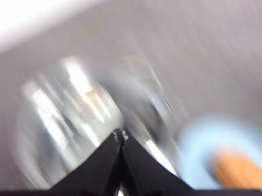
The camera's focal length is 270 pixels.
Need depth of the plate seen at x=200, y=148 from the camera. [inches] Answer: 21 inches.
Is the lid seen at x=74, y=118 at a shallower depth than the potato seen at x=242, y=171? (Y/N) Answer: Y.
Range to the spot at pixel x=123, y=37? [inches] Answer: 31 inches.
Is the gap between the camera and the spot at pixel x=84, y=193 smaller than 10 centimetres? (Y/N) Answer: Y.
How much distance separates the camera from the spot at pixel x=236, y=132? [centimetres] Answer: 56 centimetres.
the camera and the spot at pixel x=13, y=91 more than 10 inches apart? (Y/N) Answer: Y.
